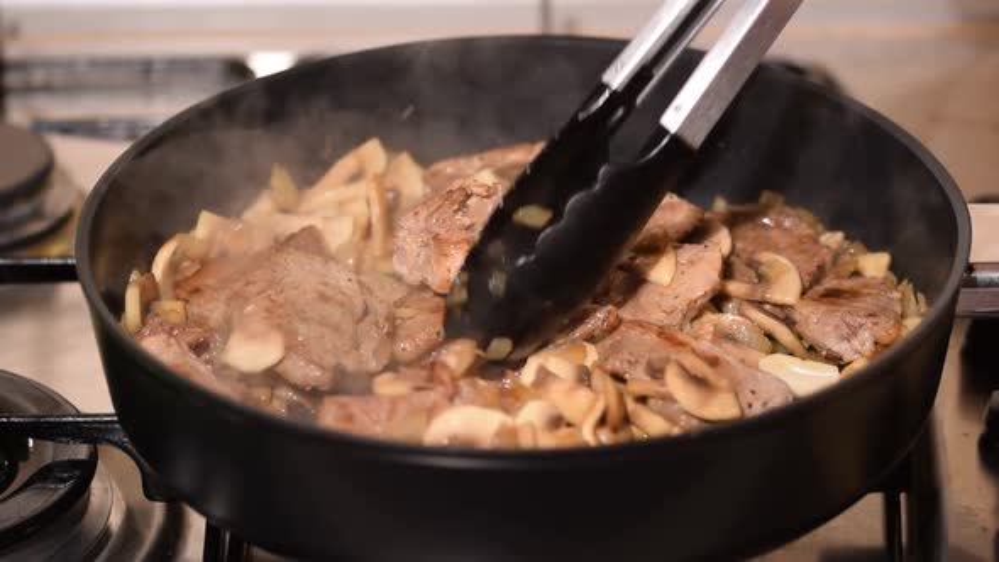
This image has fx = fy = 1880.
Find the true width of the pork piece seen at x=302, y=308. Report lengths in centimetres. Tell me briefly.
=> The pork piece seen at x=302, y=308 measures 5.3 centimetres across.
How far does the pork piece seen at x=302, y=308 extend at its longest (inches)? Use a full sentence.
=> Taking its longest dimension, the pork piece seen at x=302, y=308 measures about 3.0 inches.
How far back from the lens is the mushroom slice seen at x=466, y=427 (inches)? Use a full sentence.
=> The mushroom slice seen at x=466, y=427 is at a depth of 23.4 inches.
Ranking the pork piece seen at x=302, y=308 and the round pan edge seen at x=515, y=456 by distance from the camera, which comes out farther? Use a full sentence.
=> Of the pork piece seen at x=302, y=308 and the round pan edge seen at x=515, y=456, the more remote from the camera is the pork piece.
